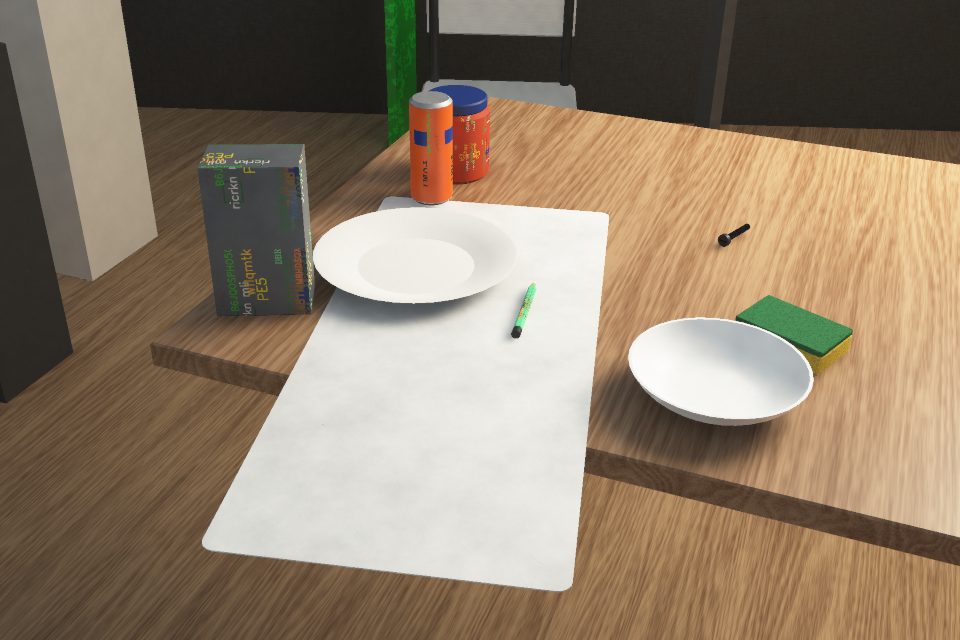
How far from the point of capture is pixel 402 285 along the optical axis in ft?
3.812

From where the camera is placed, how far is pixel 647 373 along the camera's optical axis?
100.6cm

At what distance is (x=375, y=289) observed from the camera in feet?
3.764

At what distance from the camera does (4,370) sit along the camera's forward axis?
8.067 ft

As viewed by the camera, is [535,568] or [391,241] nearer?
[535,568]

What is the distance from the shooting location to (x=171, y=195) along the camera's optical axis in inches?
137.34

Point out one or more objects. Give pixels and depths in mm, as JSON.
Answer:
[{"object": "box", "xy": [258, 228], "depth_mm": 1061}, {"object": "bolt", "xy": [727, 238], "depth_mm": 1254}]

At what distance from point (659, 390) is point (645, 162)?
22.29 inches

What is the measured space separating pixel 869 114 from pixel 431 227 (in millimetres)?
3272

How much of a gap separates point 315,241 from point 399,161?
0.258 metres

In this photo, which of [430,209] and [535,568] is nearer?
[535,568]

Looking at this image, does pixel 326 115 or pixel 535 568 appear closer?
pixel 535 568

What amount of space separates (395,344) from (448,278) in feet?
0.458

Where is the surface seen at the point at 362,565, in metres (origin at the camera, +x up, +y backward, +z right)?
(-0.185, -0.803, -0.089)

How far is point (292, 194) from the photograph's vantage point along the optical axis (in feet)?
3.425

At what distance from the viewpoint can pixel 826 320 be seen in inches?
42.09

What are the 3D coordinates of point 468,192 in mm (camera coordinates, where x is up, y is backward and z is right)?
(166, -1385, -15)

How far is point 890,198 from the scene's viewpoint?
4.555ft
